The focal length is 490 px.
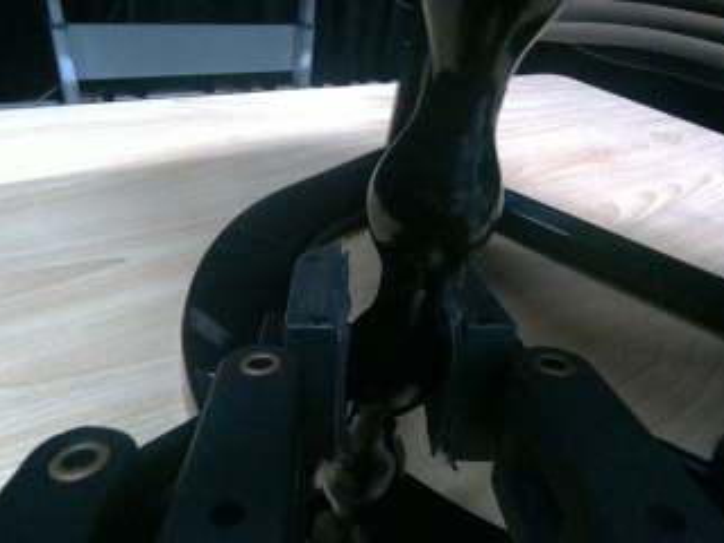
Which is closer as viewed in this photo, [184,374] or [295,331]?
[295,331]

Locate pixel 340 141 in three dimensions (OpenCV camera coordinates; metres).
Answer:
(-0.016, -0.092, 0.348)

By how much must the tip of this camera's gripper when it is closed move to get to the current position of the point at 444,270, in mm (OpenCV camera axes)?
(10, -8, -36)

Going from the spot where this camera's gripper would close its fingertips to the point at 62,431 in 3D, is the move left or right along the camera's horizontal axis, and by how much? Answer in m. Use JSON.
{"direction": "left", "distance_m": 0.092}

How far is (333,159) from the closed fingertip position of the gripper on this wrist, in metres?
0.226

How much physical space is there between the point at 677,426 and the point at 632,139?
1.125 ft

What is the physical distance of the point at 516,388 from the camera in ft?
0.241

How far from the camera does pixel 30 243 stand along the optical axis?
0.206 m

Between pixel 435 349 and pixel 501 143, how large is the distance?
0.338 meters

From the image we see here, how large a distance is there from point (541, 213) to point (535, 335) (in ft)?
0.284

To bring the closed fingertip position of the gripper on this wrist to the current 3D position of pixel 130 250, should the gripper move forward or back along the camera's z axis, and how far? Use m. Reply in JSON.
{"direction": "forward", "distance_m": 0.100}

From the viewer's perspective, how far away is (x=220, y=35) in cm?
151.6

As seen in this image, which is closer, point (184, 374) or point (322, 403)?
point (322, 403)

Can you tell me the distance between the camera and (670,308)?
0.790 feet

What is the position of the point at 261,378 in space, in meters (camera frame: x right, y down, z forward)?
(-0.014, 0.015, 0.069)

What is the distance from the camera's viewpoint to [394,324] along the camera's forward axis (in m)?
0.085

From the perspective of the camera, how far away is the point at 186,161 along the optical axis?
291mm

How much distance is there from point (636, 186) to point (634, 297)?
0.152m

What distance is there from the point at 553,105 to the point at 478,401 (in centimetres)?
49.4

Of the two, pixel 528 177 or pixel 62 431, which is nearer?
pixel 62 431

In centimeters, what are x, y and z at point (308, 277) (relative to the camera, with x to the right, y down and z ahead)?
(-1.0, 0.1, 9.4)

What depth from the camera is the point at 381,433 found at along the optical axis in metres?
0.094

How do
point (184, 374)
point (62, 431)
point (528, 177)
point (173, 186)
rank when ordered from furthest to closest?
point (528, 177) > point (173, 186) > point (184, 374) > point (62, 431)

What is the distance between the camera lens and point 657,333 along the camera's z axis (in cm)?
22.5

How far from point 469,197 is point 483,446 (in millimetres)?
44

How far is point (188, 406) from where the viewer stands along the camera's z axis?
15.4 cm

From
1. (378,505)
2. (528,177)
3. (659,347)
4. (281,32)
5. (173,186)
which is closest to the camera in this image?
(378,505)
